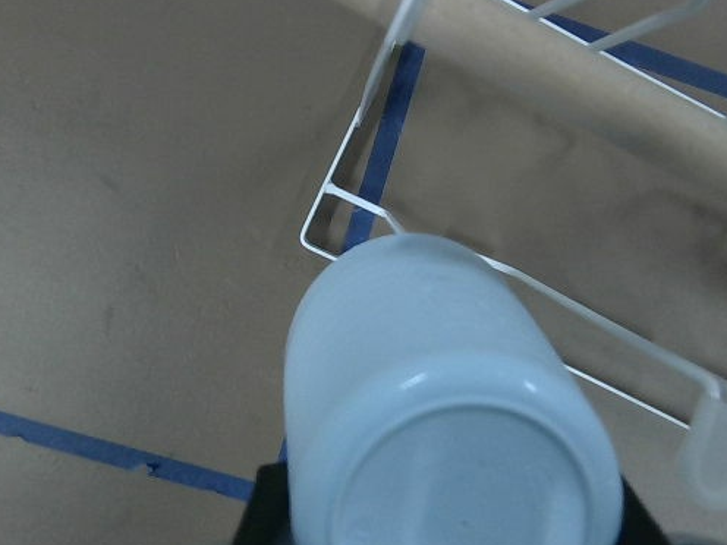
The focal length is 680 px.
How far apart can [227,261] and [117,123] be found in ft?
0.25

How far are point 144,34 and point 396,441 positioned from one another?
9.46 inches

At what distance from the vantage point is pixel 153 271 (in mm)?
301

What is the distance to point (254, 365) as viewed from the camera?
306 millimetres

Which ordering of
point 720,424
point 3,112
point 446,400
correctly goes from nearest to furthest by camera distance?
point 446,400, point 720,424, point 3,112

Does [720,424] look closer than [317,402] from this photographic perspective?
No

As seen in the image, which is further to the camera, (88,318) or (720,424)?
(88,318)

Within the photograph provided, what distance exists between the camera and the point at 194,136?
0.29m

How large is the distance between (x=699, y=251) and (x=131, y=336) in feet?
0.85

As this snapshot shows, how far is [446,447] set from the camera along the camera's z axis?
0.11 metres

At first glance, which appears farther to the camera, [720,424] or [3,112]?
[3,112]

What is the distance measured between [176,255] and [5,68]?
0.348 ft

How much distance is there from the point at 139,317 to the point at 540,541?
0.742 feet

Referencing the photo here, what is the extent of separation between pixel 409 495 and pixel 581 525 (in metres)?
0.03

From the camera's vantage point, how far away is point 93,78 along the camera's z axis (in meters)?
0.29

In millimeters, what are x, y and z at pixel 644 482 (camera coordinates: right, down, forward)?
(131, 98, 318)

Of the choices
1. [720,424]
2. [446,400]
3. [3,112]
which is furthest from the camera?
[3,112]

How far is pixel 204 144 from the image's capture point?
0.969 feet

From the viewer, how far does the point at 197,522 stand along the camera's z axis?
31.3cm

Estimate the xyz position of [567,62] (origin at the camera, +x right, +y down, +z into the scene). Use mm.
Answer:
(38, -39, 125)

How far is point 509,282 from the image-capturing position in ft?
1.00

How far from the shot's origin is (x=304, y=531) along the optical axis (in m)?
0.12

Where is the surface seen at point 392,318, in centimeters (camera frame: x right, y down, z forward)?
(0.5, 0.9, 12.9)
